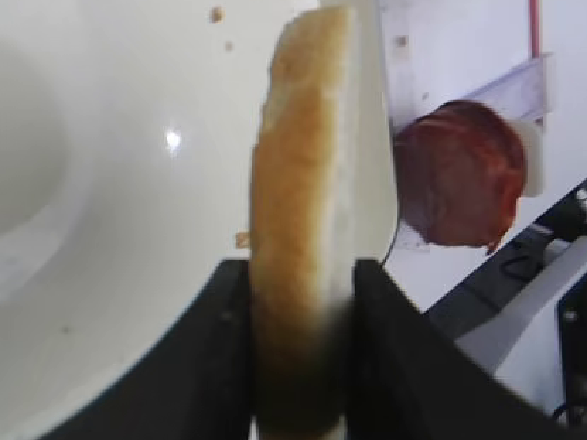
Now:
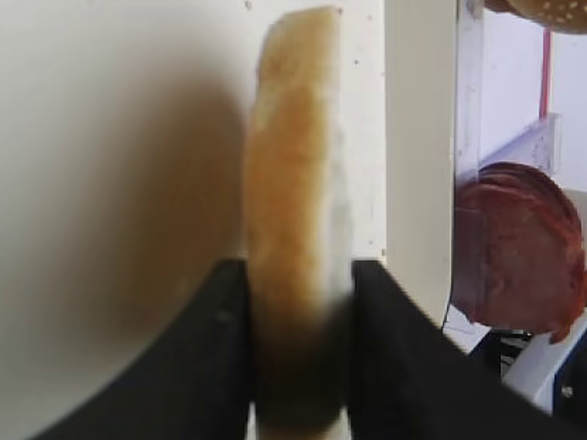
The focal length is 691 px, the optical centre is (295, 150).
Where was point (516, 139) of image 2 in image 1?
[499, 80]
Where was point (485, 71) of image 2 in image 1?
[449, 19]
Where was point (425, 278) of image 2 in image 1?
[374, 203]
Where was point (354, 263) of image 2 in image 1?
on the gripper
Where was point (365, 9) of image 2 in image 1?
out of view
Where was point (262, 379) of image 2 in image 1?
on the gripper
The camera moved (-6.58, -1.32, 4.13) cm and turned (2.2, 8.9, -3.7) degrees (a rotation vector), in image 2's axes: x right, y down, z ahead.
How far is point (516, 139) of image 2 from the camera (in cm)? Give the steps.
Match in image 1: (499, 80)
Lens distortion: small
With the camera's turn undone = (499, 80) rotated by (-2.2, -8.9, 3.7) degrees = (389, 118)
Shift in x = 389 - 516 = -127 px
Pixels from centre = 389 - 295 = 94 px
Depth = (focal length × move right - pixels from centre × move ahead) / shift = (691 × (-6.58) - 94 × 4.13) / (-127) = (-4546.78 - 388.22) / (-127) = -4935 / (-127) = 38.9 cm
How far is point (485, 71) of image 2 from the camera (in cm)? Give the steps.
Match in image 1: (449, 19)
Lens distortion: small
With the camera's turn undone = (449, 19) rotated by (-2.2, -8.9, 3.7) degrees = (346, 55)
Shift in x = 346 - 485 = -139 px
Pixels from centre = 346 - 295 = 51 px
Depth = (focal length × move right - pixels from centre × move ahead) / shift = (691 × (-6.58) - 51 × 4.13) / (-139) = (-4546.78 - 210.63) / (-139) = -4757.41 / (-139) = 34.2 cm
